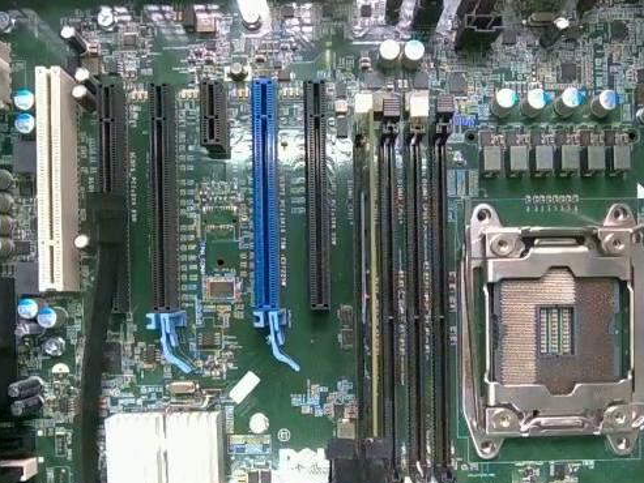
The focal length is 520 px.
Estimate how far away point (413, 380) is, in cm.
20.9
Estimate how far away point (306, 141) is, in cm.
20.6
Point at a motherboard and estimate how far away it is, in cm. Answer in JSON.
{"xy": [388, 187], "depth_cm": 20.9}
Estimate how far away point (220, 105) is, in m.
0.20
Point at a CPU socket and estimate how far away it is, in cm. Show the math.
Location: (554, 298)
Endpoints: (553, 228), (555, 435)
Size in the image = sqrt((555 - 553)**2 + (435 - 228)**2) = 207 px
Actual size ~ 8.4 cm
Depth = focal length * actual size / size in the image = 520 * 8.4 / 207 = 21.1 cm
